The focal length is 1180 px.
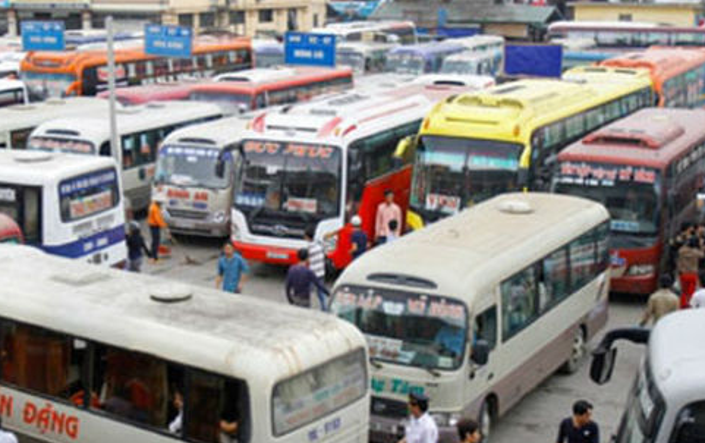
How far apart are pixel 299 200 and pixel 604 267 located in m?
5.69

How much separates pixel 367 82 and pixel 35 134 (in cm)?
1380

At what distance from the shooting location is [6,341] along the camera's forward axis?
11600 millimetres

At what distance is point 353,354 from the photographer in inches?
429

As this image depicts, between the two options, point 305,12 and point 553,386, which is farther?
point 305,12

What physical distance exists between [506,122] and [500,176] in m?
1.01

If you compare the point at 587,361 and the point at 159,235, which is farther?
the point at 159,235

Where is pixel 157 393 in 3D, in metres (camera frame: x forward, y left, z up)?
(10.61, 1.76, -1.56)

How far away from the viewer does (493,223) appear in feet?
49.4

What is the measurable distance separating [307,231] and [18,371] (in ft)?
28.4

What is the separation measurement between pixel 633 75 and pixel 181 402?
22.6m

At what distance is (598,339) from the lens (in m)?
17.8

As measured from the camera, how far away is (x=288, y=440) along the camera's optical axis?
10.1 meters

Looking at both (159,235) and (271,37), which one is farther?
(271,37)

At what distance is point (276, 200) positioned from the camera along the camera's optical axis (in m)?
20.5

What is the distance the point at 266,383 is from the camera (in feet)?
32.5

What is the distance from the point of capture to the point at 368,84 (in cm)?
3367

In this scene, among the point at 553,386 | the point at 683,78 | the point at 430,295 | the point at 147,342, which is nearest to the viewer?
the point at 147,342

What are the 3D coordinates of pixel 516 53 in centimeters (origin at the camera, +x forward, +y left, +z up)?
(3892, -534, 546)

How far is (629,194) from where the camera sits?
19607mm

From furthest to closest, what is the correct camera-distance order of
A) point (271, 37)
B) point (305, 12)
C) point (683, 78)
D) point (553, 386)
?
point (305, 12) > point (271, 37) > point (683, 78) > point (553, 386)

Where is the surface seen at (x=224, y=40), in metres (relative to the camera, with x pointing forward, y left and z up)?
(44.08, 4.76, 6.75)

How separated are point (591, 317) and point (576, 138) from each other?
795 cm
